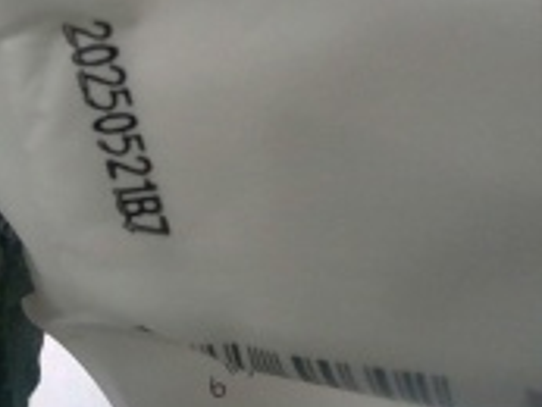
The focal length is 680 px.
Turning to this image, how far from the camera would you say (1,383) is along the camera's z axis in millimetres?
73

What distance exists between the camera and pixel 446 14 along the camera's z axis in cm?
5.0

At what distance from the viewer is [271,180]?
0.06m

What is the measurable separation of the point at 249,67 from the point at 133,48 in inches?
0.41

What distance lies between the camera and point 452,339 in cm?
6.5

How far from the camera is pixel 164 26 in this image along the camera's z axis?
55 millimetres

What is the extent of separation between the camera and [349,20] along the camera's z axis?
51 millimetres

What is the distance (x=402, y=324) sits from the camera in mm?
65

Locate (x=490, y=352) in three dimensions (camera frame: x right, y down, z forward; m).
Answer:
(0.019, 0.013, 0.065)

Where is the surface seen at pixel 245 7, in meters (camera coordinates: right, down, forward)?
(-0.002, -0.015, 0.053)

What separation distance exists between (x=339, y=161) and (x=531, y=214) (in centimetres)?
1.5

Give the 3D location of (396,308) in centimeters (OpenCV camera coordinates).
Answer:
(1.1, 0.9, 6.4)

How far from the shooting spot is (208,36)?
54 millimetres

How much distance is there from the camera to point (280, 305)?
0.07 m
